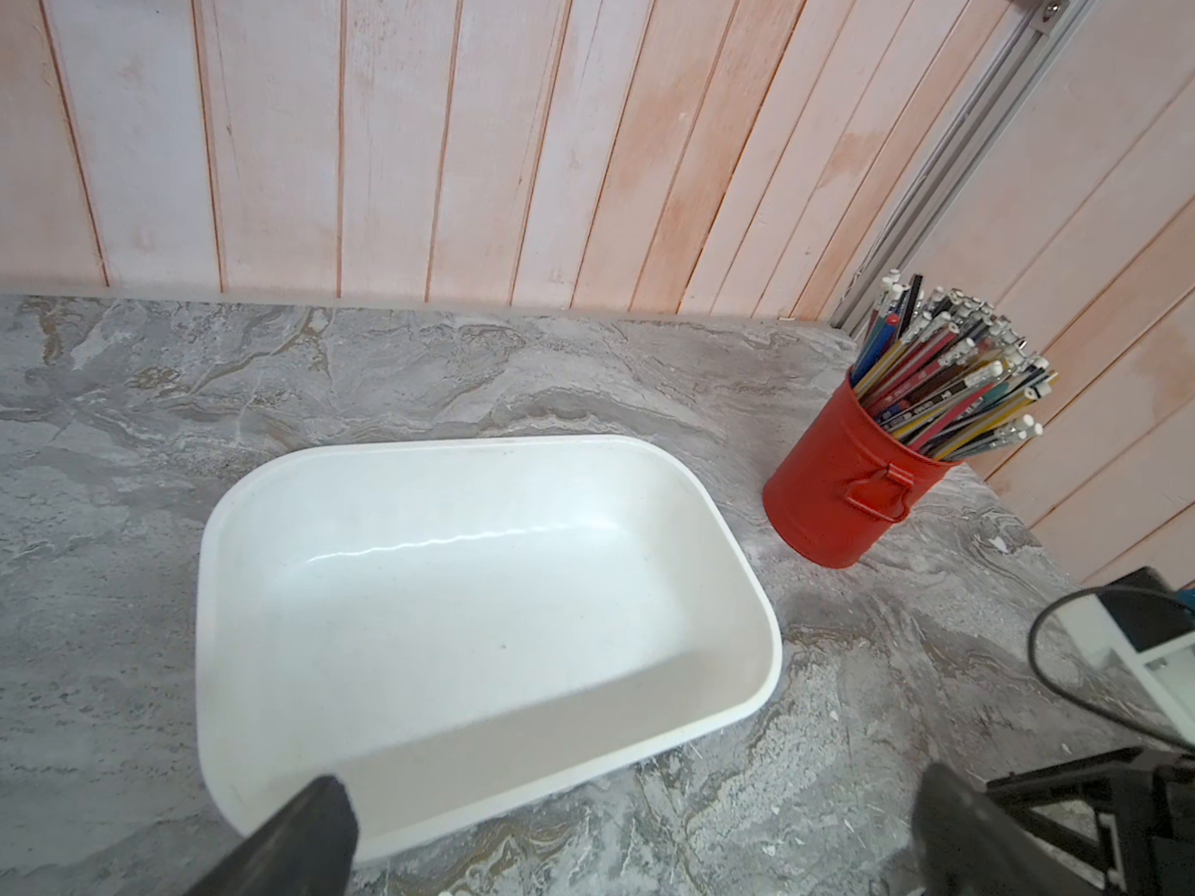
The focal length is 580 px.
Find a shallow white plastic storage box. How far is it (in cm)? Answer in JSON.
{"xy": [483, 618], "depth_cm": 30.2}
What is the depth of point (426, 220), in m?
0.440
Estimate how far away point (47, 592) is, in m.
0.246
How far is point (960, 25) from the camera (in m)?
0.538
